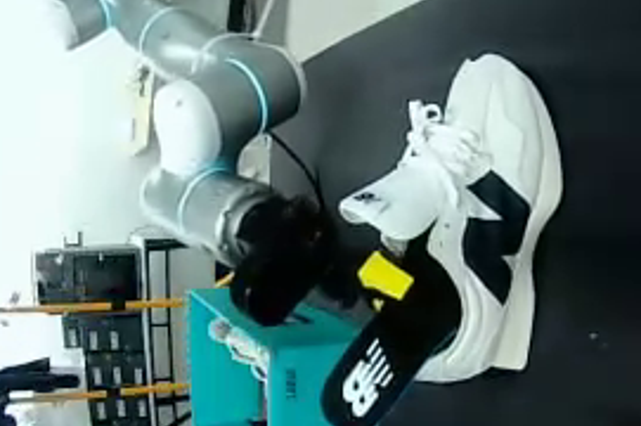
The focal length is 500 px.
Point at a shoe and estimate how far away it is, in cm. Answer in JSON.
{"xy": [476, 181], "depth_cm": 38.8}
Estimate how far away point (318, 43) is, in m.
2.331
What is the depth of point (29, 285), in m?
2.741
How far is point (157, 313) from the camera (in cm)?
320.5
